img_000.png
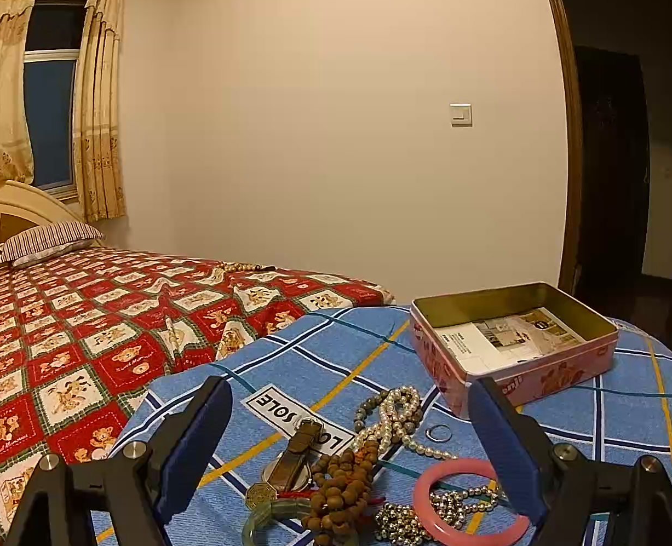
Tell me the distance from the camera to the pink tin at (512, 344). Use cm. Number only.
34.0
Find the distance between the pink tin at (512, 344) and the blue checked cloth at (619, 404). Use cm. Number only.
14.8
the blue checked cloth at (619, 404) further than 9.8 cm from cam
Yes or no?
Yes.
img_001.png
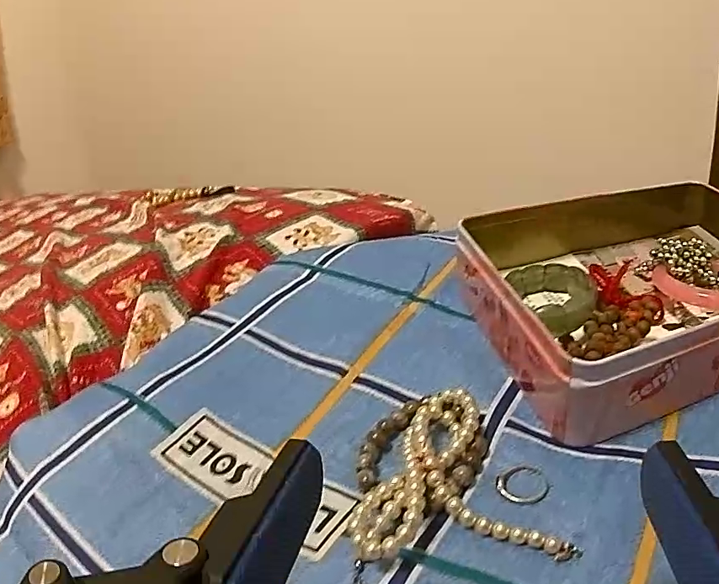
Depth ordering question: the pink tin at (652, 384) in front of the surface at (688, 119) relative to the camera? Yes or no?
Yes.
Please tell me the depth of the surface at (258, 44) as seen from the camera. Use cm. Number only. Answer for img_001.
150.0
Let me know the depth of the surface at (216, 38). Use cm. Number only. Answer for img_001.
155.8
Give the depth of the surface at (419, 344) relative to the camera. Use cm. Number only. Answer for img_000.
33.7
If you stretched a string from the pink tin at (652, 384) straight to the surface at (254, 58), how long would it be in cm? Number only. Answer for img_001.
162.4
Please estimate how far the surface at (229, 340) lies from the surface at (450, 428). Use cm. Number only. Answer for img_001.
14.0
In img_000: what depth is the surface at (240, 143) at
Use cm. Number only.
177.7
